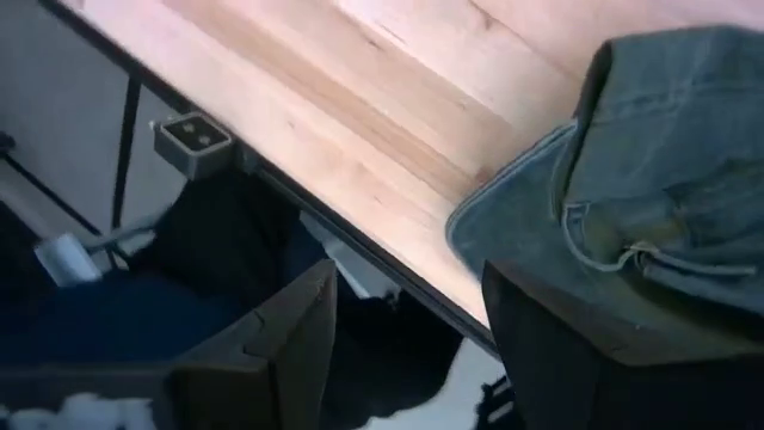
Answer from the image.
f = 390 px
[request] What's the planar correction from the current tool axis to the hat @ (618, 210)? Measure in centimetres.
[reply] 13.4 cm right / 2.6 cm down.
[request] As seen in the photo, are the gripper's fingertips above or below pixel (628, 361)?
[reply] Above.
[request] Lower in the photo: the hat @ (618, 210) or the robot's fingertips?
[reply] The robot's fingertips.
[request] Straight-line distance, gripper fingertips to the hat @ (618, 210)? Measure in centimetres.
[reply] 18.6 cm.
